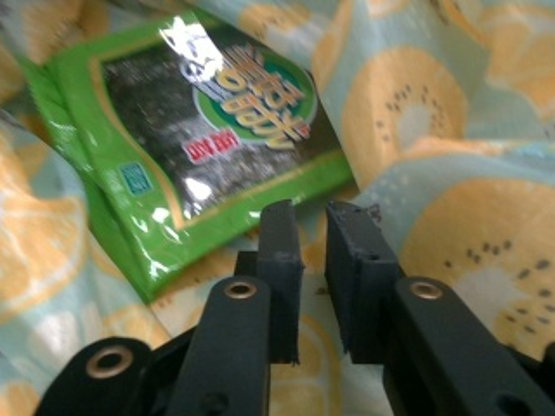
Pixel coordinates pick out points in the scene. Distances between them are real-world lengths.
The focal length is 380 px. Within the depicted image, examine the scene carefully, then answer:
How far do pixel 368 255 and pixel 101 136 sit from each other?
111 millimetres

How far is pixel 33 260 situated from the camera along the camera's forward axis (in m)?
0.109

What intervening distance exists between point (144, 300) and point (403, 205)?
0.086m

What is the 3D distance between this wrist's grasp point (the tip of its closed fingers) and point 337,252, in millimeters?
32

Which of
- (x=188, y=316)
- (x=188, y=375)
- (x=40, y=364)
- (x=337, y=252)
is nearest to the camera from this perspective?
(x=188, y=375)

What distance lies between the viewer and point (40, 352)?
10.2cm

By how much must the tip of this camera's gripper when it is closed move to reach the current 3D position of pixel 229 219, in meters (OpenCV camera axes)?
(-0.025, -0.003, 0.015)

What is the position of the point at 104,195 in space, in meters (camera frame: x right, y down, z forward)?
(-0.060, -0.005, 0.131)

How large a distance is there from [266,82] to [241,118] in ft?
0.073

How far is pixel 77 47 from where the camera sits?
153mm

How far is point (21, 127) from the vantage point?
0.464 ft

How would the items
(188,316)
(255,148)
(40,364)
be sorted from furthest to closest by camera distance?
(255,148) > (188,316) > (40,364)

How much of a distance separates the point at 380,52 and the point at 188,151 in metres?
0.075

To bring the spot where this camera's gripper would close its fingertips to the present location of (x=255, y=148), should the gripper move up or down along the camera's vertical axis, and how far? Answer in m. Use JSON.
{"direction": "up", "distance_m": 0.029}

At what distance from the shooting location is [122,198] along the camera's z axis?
127 mm

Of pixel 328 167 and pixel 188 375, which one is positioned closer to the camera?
pixel 188 375

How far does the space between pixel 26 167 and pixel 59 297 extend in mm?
50

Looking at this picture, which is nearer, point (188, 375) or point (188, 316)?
point (188, 375)

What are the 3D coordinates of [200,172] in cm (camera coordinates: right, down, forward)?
(-2.8, -1.3, 13.7)

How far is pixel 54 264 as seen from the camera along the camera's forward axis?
0.110 m

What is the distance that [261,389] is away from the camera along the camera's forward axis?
0.050 metres

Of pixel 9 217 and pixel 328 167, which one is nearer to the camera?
pixel 9 217

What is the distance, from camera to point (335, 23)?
0.119m

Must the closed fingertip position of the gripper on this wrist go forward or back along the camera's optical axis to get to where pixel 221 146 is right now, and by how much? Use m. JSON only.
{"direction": "forward", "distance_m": 0.031}

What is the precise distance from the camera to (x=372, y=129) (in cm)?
10.8

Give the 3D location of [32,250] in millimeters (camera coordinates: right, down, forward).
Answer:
(-72, 13, 110)

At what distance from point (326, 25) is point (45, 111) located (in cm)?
11.0
